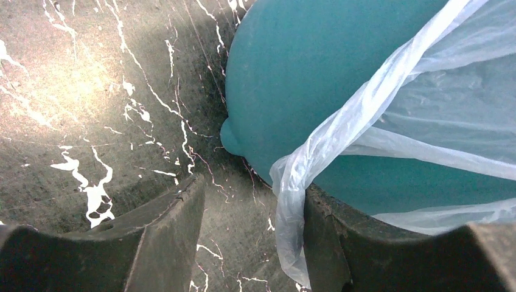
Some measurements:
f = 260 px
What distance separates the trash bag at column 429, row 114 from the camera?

104 millimeters.

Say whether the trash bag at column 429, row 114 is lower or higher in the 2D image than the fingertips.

The trash bag at column 429, row 114 is higher in the 2D image.

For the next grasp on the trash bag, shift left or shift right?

Easy: right.

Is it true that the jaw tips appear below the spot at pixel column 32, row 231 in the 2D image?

No.

